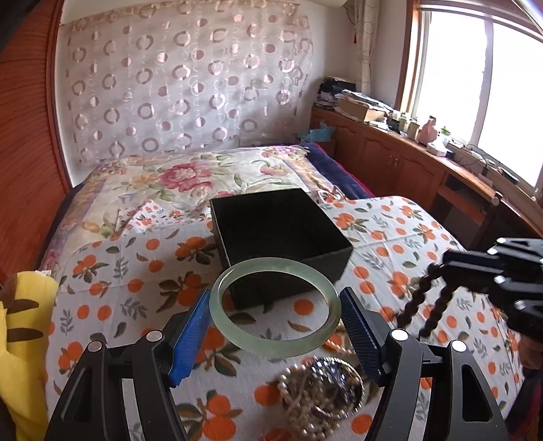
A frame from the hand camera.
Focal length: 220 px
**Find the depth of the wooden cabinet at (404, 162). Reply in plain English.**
That's 50.2 inches.

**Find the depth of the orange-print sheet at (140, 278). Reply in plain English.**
That's 9.0 inches.

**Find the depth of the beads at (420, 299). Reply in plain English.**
That's 6.0 inches.

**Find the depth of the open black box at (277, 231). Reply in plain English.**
That's 12.3 inches.

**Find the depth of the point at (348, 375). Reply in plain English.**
That's 5.7 inches.

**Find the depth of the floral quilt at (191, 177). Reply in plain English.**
That's 40.2 inches.

